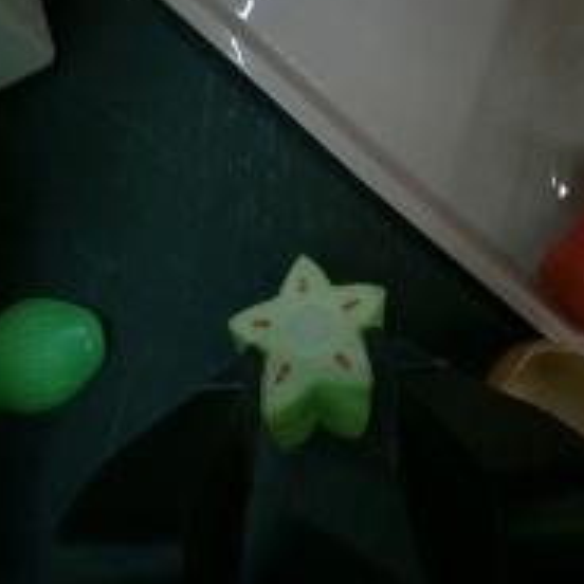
- Camera distance of point (537, 315)?
- 17.3 centimeters.
- Point to the table, then give the depth in centimetres.
- (153, 223), 18.8 centimeters
